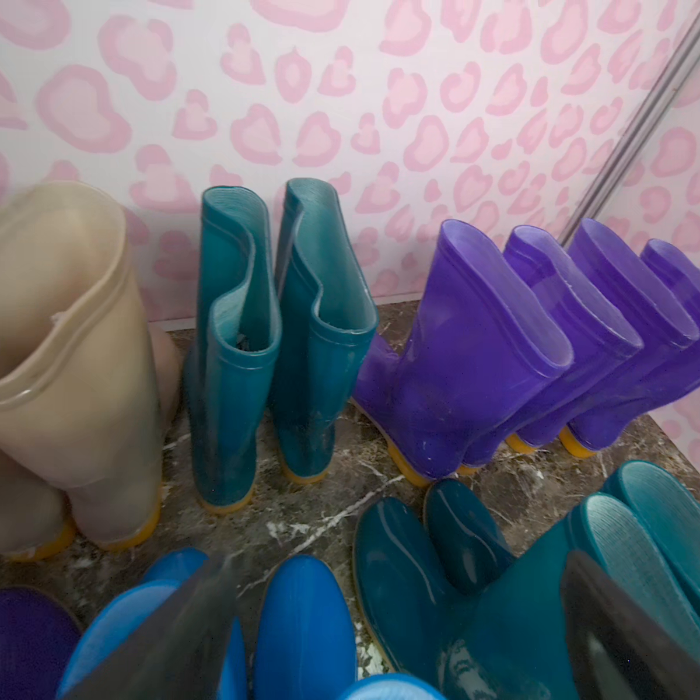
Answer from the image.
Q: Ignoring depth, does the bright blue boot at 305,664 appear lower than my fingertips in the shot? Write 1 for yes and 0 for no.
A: 1
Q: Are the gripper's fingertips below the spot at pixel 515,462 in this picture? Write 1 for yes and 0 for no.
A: 1
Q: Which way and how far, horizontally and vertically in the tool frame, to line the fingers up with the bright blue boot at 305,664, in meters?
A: left 0.069 m / down 0.252 m
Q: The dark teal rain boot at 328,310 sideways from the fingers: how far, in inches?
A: left 1.7 in
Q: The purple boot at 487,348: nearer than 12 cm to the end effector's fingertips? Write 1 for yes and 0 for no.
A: 0
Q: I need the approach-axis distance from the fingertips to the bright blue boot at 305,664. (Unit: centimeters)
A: 10.4 cm
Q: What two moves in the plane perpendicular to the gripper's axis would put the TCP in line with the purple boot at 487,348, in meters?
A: right 0.076 m / down 0.058 m
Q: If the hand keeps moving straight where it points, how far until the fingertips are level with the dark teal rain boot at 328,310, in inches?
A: 6.8 in
